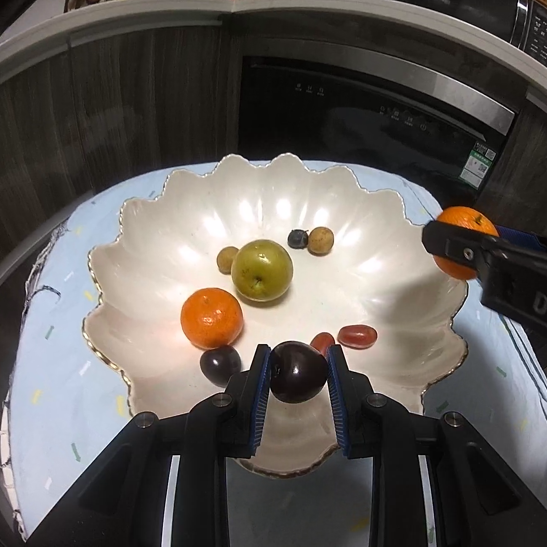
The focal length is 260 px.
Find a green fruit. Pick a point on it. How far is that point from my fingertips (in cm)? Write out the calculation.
Where the fingertips would meet: at (296, 354), depth ~ 13.1 cm
Green fruit: at (262, 266), depth ~ 18.3 cm
Ahead = object depth - fingertip depth = 18.3 - 13.1 = 5.2 cm
Right of the fingertips ~ -2.4 cm
Down from the fingertips ~ -5.0 cm
Distance = sqrt(ahead**2 + right**2 + down**2) = sqrt(5.2**2 + (-2.4)**2 + (-5.0)**2) = 7.6 cm
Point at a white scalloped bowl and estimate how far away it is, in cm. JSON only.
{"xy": [377, 278], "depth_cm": 23.7}
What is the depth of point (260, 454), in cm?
9.9
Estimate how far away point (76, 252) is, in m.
0.214
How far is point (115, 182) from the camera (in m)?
0.415
